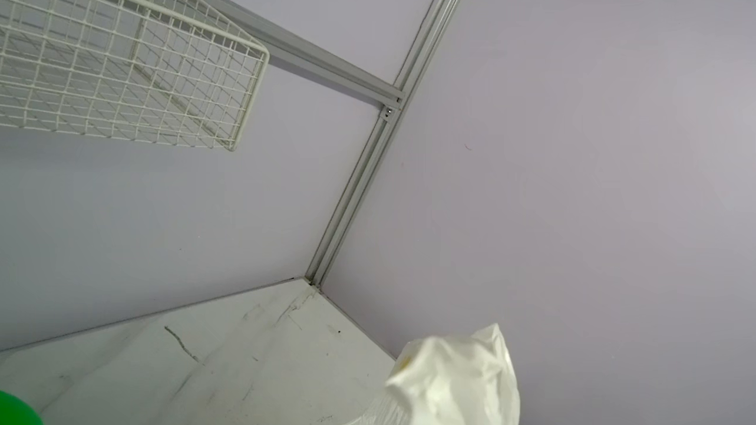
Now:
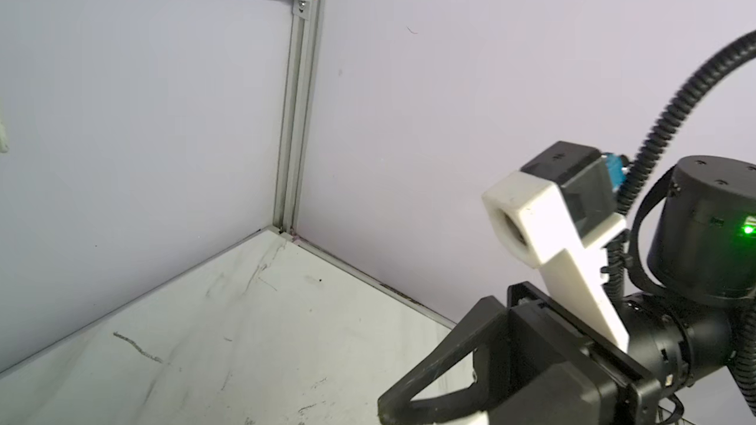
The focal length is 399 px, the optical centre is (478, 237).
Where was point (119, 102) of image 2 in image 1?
[247, 147]
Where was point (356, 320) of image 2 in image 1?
[364, 375]
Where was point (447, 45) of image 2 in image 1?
[492, 163]
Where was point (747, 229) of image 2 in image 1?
moved
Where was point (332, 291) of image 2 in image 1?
[347, 344]
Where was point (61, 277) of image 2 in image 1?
[147, 267]
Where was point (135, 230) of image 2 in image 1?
[211, 246]
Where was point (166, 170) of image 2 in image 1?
[253, 205]
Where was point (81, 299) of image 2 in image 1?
[149, 291]
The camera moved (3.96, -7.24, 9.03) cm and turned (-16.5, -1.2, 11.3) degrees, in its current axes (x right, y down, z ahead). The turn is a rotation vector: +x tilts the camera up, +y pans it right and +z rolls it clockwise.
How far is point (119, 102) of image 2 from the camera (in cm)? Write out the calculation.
Match in image 1: (247, 147)
Lens distortion: small, but non-square pixels can throw off triangulation
Estimated depth ≈ 42.1 cm
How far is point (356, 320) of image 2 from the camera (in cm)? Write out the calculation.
Match in image 1: (364, 375)
Lens distortion: small, but non-square pixels can throw off triangulation
Estimated depth ≈ 62.5 cm
